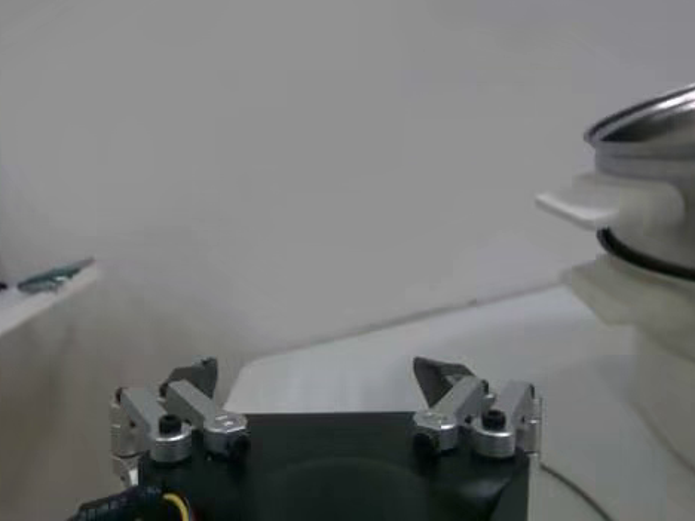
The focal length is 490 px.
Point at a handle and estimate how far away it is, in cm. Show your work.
Pixel: (605, 201)
Edges: (536, 201), (682, 201)
Apparent size = 682 - 536 = 146 px
True size ≈ 8.2 cm
Distance = focal length × true size / apparent size = 490 × 8.2 / 146 = 27.5 cm
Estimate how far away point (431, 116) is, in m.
0.59
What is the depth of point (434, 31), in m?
0.57
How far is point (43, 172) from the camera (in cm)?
68.6
